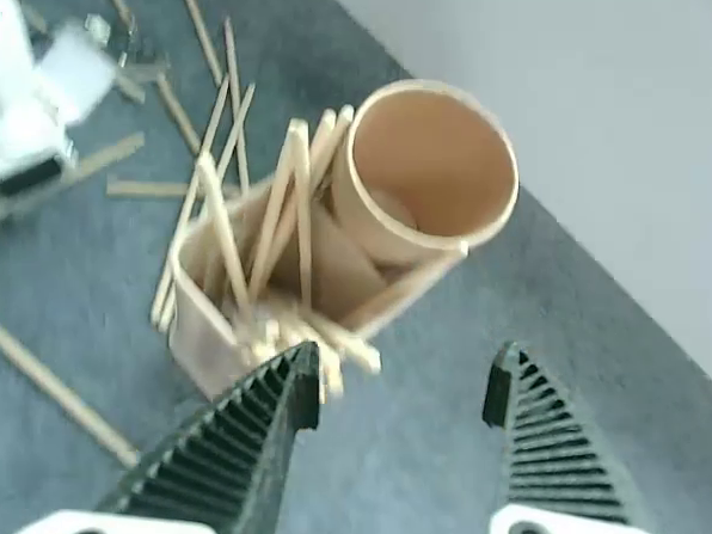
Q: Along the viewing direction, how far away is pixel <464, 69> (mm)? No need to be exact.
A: 422 millimetres
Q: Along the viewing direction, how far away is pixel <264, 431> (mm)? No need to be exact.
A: 99 millimetres
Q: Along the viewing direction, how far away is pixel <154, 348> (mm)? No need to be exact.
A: 335 millimetres
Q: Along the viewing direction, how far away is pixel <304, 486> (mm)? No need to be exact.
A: 333 millimetres
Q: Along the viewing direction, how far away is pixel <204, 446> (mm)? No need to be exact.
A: 92 millimetres
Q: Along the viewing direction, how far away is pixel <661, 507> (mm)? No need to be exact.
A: 410 millimetres
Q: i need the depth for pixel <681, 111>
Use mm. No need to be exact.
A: 338 millimetres
